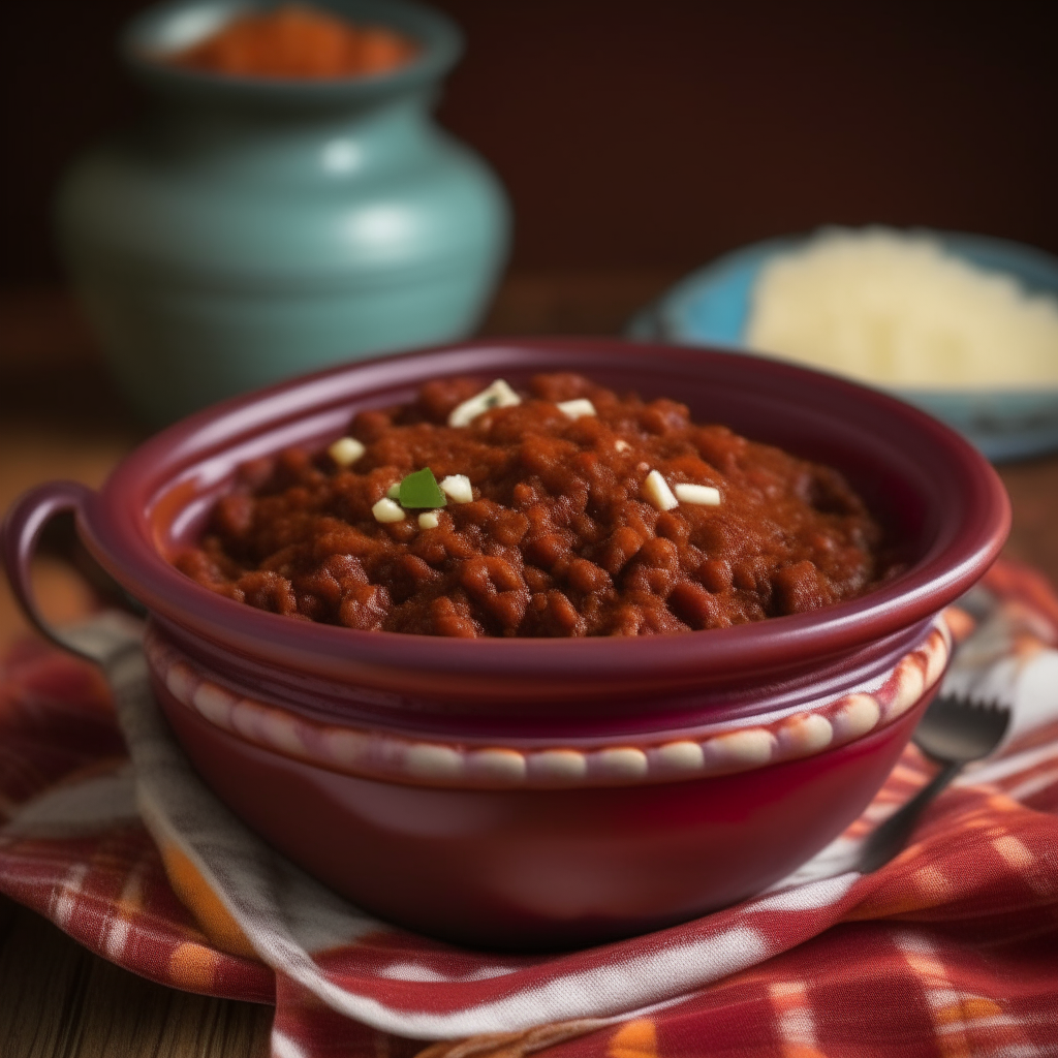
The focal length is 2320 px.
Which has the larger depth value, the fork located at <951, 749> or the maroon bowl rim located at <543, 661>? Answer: fork
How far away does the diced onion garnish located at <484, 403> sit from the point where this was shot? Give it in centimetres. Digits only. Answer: 48.5
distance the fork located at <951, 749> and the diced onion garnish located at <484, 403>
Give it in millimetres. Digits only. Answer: 121
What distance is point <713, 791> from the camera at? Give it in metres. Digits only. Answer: 0.402
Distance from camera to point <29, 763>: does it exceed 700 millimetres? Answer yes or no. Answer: no
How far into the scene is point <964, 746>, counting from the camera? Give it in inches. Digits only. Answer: 19.0
